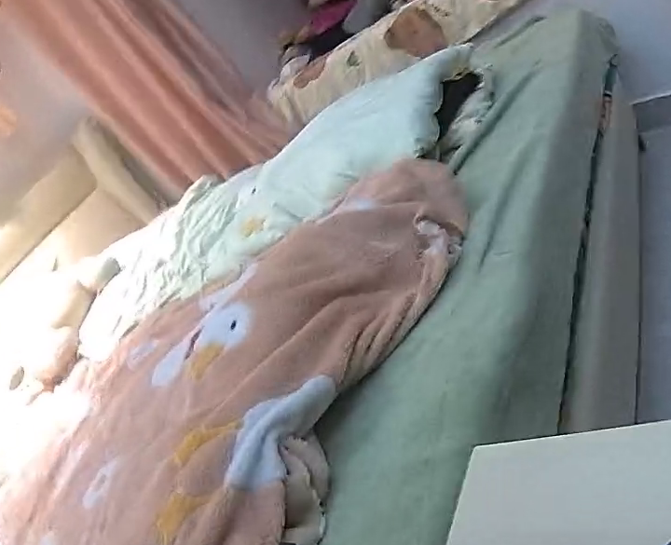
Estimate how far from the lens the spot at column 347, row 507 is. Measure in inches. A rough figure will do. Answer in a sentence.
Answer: Relative to the camera, the spot at column 347, row 507 sits at a depth of 16 in.
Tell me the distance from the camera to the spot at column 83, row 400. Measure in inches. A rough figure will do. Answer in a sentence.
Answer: The spot at column 83, row 400 sits 46 in from the camera.
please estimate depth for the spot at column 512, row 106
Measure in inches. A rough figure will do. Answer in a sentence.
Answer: Along the camera's viewing axis, the spot at column 512, row 106 is 37 in out.
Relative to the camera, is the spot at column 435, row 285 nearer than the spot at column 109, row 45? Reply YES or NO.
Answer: YES
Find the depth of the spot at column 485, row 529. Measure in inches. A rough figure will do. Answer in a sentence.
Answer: The estimated depth of the spot at column 485, row 529 from the camera is 12 in.
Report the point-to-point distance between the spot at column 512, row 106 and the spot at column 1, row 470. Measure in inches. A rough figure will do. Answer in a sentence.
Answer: Between the spot at column 512, row 106 and the spot at column 1, row 470, the distance is 59 in.
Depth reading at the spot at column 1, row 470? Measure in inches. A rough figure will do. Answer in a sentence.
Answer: The distance between the lens and the spot at column 1, row 470 is 52 in.
